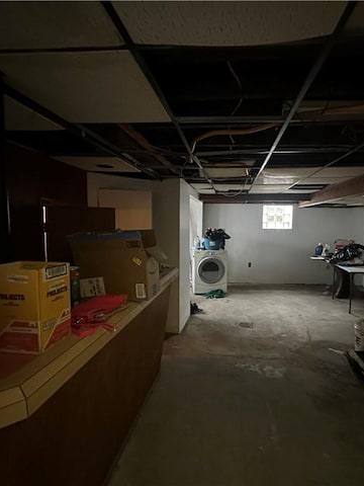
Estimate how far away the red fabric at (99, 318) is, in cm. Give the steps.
Edge pixels: (70, 318), (127, 303)
Real size ≈ 28.0 cm
Apparent size = √((127 - 70)² + (318 - 303)²) = 59 px
Focal length ≈ 280 px
Distance = focal length × real size / apparent size = 280 × 28.0 / 59 = 132.9 cm
